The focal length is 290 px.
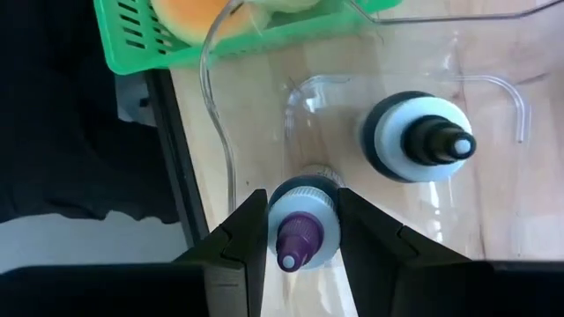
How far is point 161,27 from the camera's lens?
0.183 metres

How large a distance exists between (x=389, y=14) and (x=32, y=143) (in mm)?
547

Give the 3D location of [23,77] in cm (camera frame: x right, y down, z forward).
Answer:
(-41.2, -12.7, 45.4)

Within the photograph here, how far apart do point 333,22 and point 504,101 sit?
119 millimetres

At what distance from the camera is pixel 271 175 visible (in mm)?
198

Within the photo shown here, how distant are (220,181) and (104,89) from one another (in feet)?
1.673

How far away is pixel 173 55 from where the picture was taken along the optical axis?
13.9 centimetres

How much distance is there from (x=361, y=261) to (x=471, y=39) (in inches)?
6.36

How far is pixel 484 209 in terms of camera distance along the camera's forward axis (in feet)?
0.582

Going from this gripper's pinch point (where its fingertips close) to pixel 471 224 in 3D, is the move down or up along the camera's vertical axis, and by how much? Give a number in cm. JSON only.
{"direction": "down", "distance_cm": 2.5}

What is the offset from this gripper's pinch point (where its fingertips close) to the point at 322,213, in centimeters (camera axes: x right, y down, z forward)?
(0.3, 0.0, -1.6)

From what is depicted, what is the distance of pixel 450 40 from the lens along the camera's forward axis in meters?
0.170

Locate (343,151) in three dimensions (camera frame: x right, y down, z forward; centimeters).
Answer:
(4.1, -0.3, 18.8)

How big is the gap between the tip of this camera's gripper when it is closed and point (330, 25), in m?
0.083

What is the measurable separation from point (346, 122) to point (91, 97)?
0.567m

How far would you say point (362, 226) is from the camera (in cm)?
7.7

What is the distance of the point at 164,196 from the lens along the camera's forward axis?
0.581 metres

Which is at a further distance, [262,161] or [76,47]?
[76,47]

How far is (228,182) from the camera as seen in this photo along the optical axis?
20.4cm

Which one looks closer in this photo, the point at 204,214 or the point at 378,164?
the point at 378,164

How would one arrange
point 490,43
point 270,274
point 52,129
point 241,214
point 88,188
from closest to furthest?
point 241,214, point 490,43, point 270,274, point 52,129, point 88,188

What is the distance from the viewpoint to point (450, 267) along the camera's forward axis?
44 mm

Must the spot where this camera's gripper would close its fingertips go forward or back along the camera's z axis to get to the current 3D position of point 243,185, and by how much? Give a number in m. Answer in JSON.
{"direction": "forward", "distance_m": 0.093}

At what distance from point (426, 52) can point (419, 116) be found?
113 mm

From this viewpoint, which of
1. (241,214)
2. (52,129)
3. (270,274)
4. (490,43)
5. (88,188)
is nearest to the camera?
(241,214)

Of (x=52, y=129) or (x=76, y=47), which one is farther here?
(x=76, y=47)

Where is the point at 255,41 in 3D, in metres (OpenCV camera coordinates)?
(-0.012, -0.055, 0.137)
